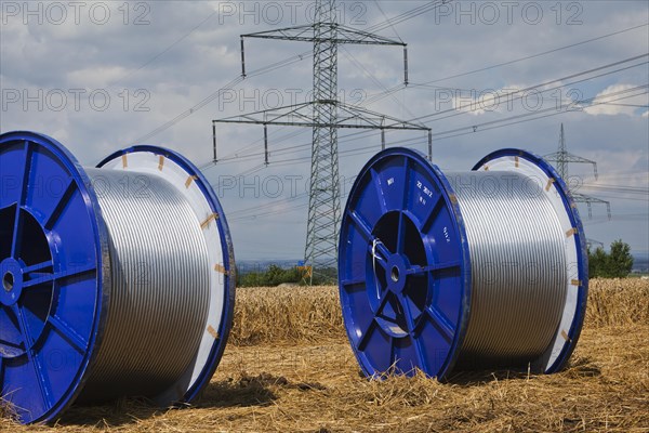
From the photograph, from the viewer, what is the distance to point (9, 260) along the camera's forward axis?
362 inches

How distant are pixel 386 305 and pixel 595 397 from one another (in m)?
3.45

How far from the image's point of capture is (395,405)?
9.20 metres

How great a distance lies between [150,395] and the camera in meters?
9.67

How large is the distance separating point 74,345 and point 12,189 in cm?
197

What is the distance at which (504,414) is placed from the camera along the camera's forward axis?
27.1 ft

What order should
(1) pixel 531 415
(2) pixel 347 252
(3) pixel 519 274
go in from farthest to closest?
(2) pixel 347 252, (3) pixel 519 274, (1) pixel 531 415

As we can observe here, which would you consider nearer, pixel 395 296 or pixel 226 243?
pixel 226 243

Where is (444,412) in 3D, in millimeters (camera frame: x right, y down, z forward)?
(1136, 1865, 8562)

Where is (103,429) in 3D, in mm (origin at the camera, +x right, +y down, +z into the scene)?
(-2075, 1994, 8453)

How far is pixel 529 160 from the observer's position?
1186 centimetres

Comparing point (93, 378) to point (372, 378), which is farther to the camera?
point (372, 378)

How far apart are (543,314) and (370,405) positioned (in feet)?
9.34

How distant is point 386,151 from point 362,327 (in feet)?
8.17

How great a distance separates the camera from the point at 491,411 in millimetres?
8352

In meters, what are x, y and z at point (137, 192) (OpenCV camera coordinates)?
(-1.95, -0.25, 9.41)

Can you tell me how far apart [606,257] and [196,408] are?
177ft

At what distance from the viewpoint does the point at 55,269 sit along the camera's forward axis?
8820 mm

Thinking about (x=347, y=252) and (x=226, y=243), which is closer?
(x=226, y=243)

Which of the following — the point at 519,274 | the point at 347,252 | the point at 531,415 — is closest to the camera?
the point at 531,415

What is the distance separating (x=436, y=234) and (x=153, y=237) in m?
3.49

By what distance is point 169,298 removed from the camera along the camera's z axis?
29.8 ft

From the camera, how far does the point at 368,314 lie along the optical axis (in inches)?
484
